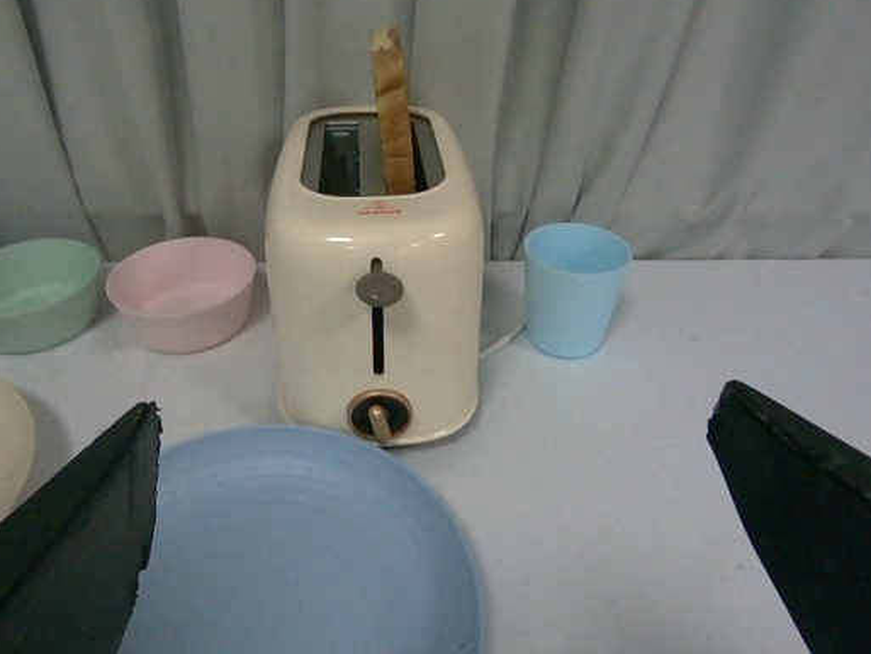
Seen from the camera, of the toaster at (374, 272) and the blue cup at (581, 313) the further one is the blue cup.
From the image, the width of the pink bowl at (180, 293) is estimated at 11.0cm.
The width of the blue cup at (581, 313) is 6.5cm.
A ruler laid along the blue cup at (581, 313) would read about 10.2cm.
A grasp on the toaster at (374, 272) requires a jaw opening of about 12.0cm.
